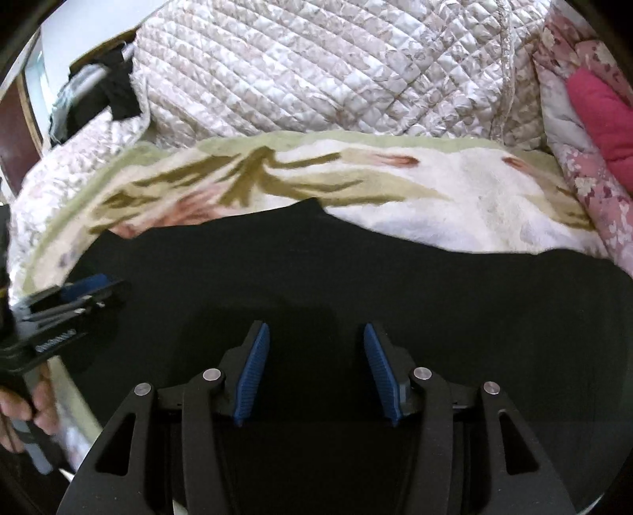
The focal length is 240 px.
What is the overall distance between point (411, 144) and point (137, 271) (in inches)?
14.56

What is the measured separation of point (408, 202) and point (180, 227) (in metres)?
0.220

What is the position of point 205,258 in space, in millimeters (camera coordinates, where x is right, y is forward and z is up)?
(-88, 184, 6)

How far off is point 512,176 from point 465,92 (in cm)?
19.8

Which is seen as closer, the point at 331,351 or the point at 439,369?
the point at 439,369

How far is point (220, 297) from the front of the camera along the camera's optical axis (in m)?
0.157

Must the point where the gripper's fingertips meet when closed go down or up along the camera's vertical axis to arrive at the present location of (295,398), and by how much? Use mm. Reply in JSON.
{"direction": "down", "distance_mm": 31}

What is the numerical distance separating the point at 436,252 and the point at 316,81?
35.9 centimetres

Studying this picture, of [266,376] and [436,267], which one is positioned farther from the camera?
[436,267]

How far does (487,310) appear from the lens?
0.112 meters

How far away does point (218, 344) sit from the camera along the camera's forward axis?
0.445ft

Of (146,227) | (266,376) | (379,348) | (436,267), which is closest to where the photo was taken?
(379,348)

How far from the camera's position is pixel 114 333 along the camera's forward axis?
0.145m

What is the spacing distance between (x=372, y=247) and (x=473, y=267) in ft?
0.234

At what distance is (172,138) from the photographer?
0.458 metres

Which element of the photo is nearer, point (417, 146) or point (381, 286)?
point (381, 286)

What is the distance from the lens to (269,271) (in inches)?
6.51

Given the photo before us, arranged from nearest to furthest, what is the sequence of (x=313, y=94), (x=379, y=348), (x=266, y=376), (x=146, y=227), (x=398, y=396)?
(x=398, y=396)
(x=379, y=348)
(x=266, y=376)
(x=146, y=227)
(x=313, y=94)

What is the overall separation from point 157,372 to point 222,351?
5.3 centimetres

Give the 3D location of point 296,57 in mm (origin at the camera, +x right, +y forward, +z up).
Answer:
(-32, 313, 368)

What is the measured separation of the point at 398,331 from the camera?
0.400 feet

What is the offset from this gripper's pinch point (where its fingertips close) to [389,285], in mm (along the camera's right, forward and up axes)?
(44, 12, 24)

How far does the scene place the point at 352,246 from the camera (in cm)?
16.6

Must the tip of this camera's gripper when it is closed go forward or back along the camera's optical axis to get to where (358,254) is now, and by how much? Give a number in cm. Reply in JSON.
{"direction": "forward", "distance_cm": 3.2}

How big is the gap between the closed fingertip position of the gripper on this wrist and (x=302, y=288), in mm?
33

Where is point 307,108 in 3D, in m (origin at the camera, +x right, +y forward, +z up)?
(-0.013, 0.357, 0.270)

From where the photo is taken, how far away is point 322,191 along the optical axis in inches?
9.43
